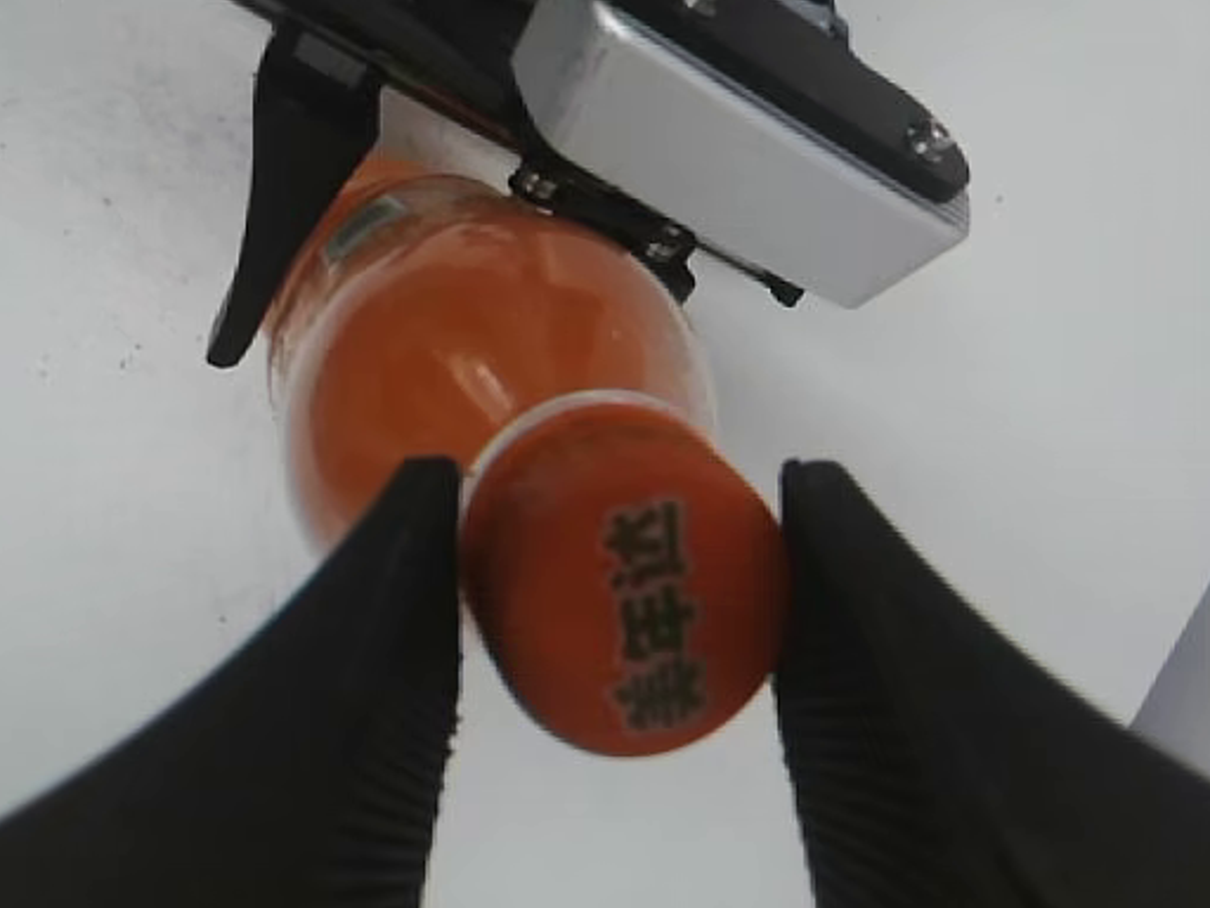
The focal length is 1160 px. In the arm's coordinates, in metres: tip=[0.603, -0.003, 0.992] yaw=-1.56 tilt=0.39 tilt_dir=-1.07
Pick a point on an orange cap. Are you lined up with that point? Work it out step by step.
Orange cap: pixel (627, 599)
Where the gripper would land: (625, 550)
Offset right in the picture ≈ -0.006 m
Offset up in the picture ≈ 0.004 m
Picture right, in the arm's axes = (cos(yaw), sin(yaw)) = (cos(-1.56), sin(-1.56)) = (0.011, -1.000)
Picture up, in the arm's axes = (-sin(yaw), cos(yaw)) = (1.000, 0.011)
Move = offset right × picture right + offset up × picture up = -0.006 × (0.011, -1.000) + 0.004 × (1.000, 0.011) = (0.004, 0.006) m
Target = tip + move = (0.603, -0.003) + (0.004, 0.006) = (0.607, 0.003) m
Length of the move = √(0.004² + 0.006²) = 0.007 m
Lined up (within 0.02 m)? 0.007 < 0.02, so yes
